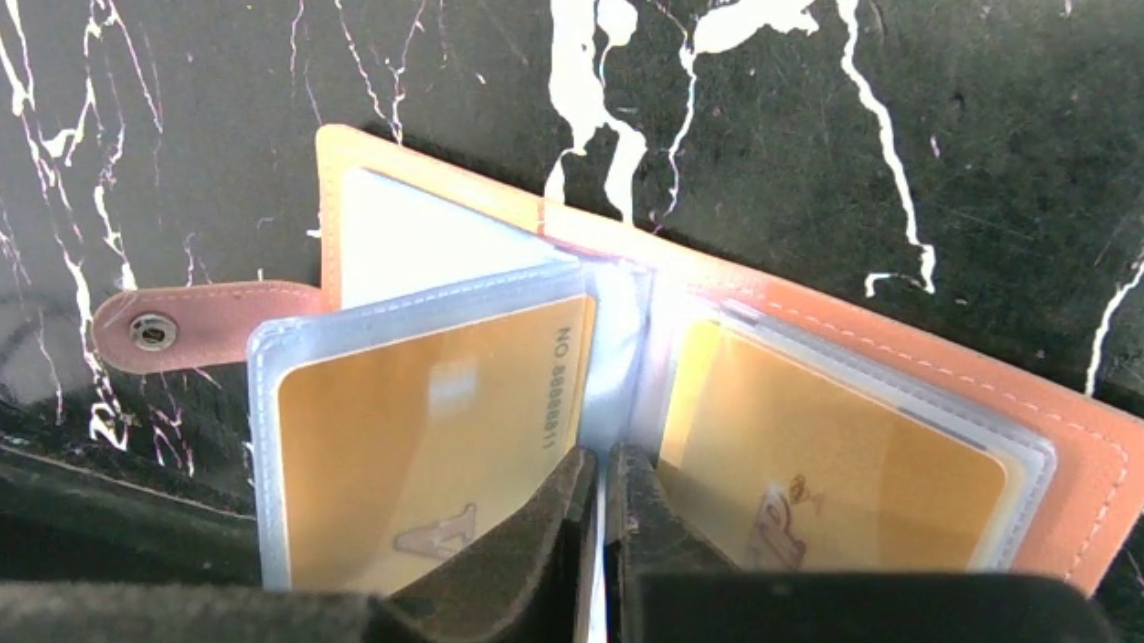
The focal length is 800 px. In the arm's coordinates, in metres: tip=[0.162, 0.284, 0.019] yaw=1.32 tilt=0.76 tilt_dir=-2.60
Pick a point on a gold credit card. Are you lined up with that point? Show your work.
Gold credit card: at (426, 421)
Where the gripper would land if lowered straight down: (620, 449)
Gap right in the image ~ -0.009 m
Gap up in the image ~ 0.019 m
Image right, in the arm's axes = (cos(yaw), sin(yaw)) = (cos(1.32), sin(1.32)) = (0.248, 0.969)
Image up, in the arm's axes = (-sin(yaw), cos(yaw)) = (-0.969, 0.248)
Move = gap right * image right + gap up * image up = -0.009 * (0.248, 0.969) + 0.019 * (-0.969, 0.248) = (-0.021, -0.004) m
Target = tip + move = (0.162, 0.284) + (-0.021, -0.004) = (0.141, 0.280) m
Distance to move = sqrt((-0.021)**2 + (-0.004)**2) = 0.021 m
Lined up (within 0.02 m)? 0.021 >= 0.02, so no
